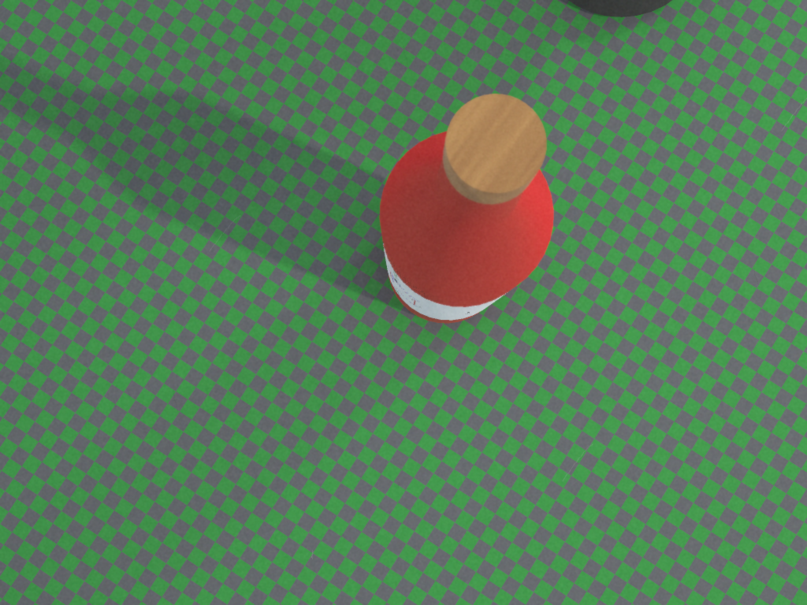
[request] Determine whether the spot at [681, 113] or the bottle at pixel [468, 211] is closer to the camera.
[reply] bottle at pixel [468, 211]
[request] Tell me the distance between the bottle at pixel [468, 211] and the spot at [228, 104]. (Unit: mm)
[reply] 324
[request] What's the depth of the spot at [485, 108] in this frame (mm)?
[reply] 245
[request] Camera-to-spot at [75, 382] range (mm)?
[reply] 538
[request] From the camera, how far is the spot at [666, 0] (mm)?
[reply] 543
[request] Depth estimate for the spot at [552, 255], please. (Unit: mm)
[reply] 544
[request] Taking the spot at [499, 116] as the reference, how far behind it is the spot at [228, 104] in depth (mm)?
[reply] 308
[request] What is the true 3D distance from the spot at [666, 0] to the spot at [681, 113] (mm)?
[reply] 74
